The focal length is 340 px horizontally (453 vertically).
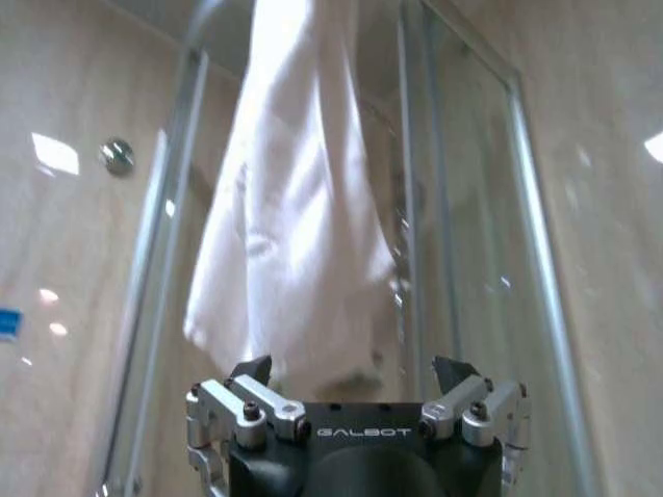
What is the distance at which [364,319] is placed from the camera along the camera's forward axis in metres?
0.465

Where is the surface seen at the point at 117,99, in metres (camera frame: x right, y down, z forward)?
(-0.601, -0.314, 0.957)

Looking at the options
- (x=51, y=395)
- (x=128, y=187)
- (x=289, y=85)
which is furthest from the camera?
(x=128, y=187)

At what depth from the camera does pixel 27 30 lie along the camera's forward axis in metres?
0.875

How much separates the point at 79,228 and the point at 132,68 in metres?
0.380

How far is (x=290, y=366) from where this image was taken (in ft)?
1.270

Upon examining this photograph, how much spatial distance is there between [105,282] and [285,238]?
0.728m

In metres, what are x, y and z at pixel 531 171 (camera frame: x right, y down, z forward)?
(0.499, -0.145, 0.840)

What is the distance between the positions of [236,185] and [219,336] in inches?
5.85

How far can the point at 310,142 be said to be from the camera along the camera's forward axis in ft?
1.515

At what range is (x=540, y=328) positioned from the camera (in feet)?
2.468

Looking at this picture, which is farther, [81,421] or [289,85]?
[81,421]

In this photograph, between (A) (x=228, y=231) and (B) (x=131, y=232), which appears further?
(B) (x=131, y=232)

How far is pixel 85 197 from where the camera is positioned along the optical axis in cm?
90.1

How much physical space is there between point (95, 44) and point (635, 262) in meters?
1.393

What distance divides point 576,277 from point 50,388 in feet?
4.008

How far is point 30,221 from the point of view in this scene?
84.3 cm

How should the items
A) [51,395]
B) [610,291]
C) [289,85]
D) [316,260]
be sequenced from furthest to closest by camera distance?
[51,395] > [610,291] > [289,85] > [316,260]

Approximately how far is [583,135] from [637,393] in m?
0.434

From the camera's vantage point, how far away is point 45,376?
789 mm

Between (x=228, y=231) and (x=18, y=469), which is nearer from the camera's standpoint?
(x=228, y=231)

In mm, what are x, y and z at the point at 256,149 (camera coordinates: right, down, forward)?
(-96, -96, 437)

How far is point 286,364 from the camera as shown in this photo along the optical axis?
0.386 m
